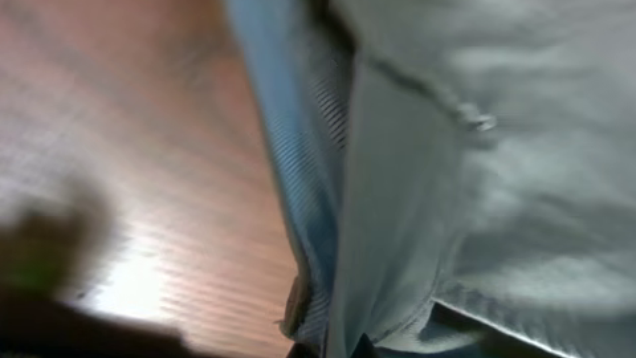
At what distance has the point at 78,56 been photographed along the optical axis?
209 mm

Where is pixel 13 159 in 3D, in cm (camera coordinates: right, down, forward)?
(-14.6, -0.9, 21.0)

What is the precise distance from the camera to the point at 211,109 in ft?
0.775

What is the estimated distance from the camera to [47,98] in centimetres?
20.9

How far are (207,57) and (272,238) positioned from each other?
0.363 feet

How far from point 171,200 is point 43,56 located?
0.090 meters

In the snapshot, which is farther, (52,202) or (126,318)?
(126,318)

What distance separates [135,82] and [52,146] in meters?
0.051

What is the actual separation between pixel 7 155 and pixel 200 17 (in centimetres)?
11.4

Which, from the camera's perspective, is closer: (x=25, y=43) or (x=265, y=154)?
(x=25, y=43)

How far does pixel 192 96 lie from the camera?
0.759ft

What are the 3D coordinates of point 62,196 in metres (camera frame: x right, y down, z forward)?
(-0.129, 0.009, 0.221)

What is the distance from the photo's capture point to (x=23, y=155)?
211 millimetres

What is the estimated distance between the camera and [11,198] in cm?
21.4

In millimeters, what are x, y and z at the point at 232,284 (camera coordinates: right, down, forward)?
(-53, 66, 266)

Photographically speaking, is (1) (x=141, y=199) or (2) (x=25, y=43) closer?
(2) (x=25, y=43)

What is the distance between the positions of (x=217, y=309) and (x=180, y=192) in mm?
79

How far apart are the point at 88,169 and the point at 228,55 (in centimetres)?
9.3

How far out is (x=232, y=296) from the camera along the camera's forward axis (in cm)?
26.8

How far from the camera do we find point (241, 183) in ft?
0.827

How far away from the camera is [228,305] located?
10.56 inches
